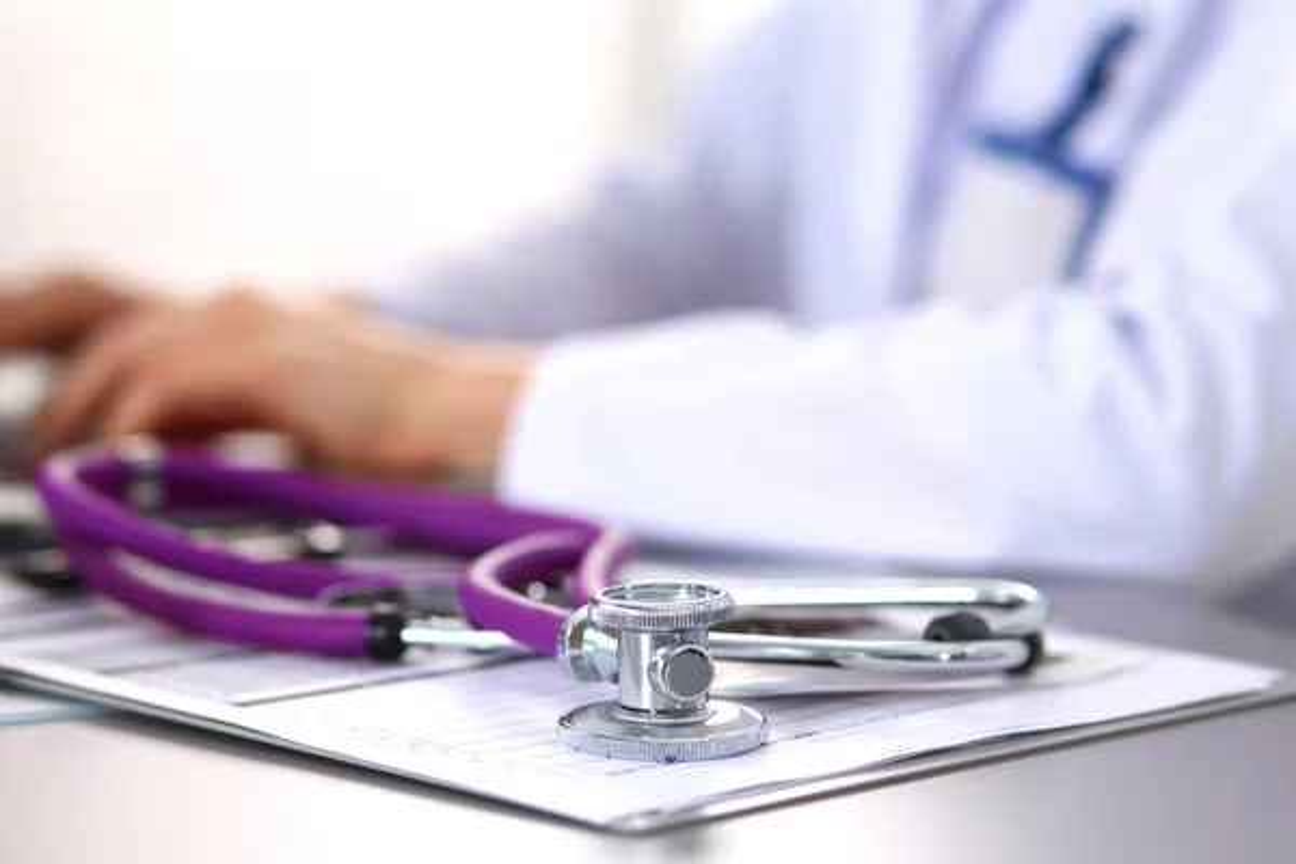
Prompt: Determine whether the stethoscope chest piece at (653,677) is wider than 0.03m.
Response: Yes.

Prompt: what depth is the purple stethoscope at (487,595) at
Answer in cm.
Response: Depth: 57.7cm.

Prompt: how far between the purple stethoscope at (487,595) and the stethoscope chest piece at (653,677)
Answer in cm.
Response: It's about 6.7cm.

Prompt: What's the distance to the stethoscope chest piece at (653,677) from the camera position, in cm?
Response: Looks like 52.2cm.

